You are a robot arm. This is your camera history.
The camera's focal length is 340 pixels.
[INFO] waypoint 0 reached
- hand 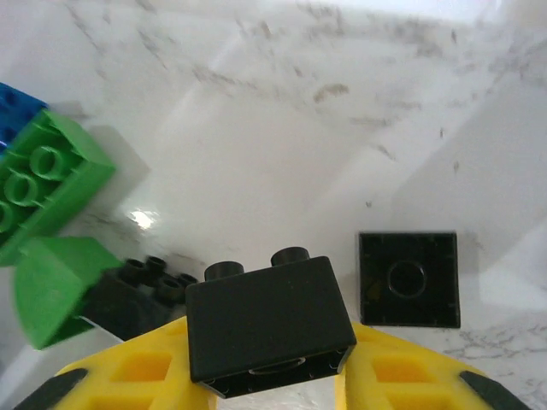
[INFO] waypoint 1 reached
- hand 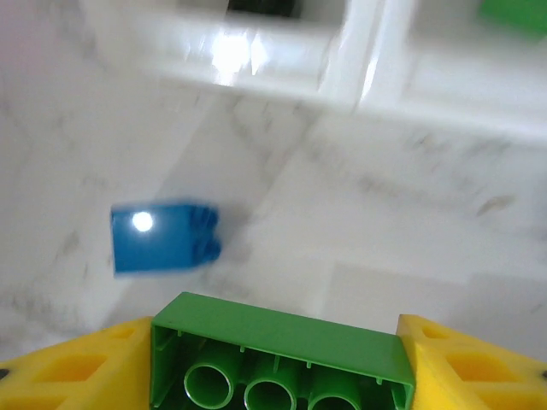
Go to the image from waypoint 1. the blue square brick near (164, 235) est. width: 3.0 cm
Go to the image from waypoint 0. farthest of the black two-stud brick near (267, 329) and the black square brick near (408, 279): the black square brick
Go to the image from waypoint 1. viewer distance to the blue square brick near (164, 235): 14.9 cm
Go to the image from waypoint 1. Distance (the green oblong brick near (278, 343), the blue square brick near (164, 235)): 8.6 cm
